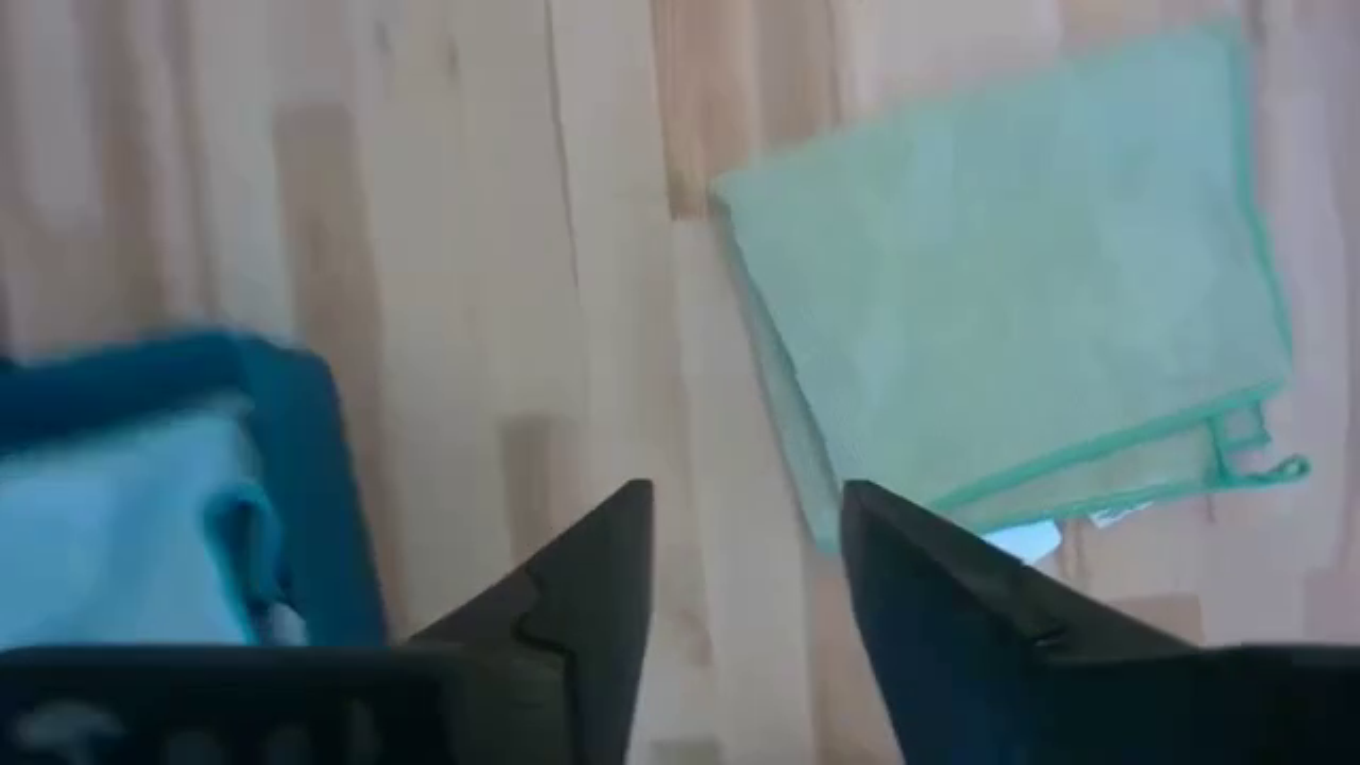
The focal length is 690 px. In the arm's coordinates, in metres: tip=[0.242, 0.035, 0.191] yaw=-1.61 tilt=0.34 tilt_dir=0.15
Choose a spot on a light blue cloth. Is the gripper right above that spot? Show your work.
Light blue cloth: pixel (139, 530)
Going straight down, the gripper lands at: (738, 418)
Gap right in the picture: about -0.249 m
Gap up in the picture: about -0.045 m
Picture right, in the arm's axes = (cos(yaw), sin(yaw)) = (cos(-1.61), sin(-1.61)) = (-0.039, -0.999)
Picture up, in the arm's axes = (-sin(yaw), cos(yaw)) = (0.999, -0.039)
Move = gap right * picture right + gap up * picture up = -0.249 * (-0.039, -0.999) + (-0.045) * (0.999, -0.039) = (-0.035, 0.251) m
Target = tip + move = (0.242, 0.035) + (-0.035, 0.251) = (0.207, 0.286) m
Length of the move = sqrt((-0.035)^2 + 0.251^2) = 0.253 m
Lined up (within 0.02 m)? 0.253 >= 0.02, so no
